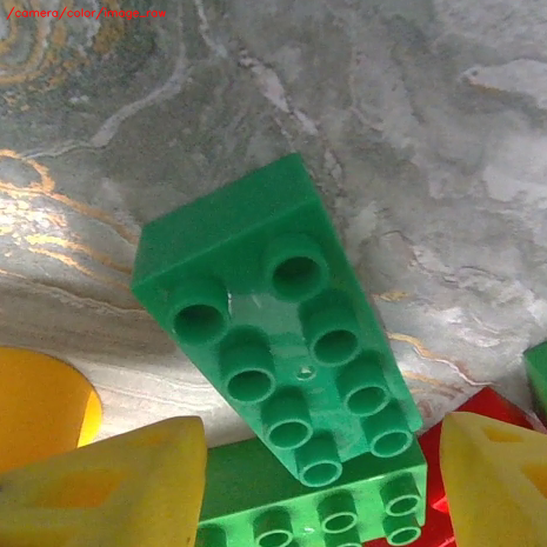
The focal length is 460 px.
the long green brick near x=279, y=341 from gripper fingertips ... 3 cm
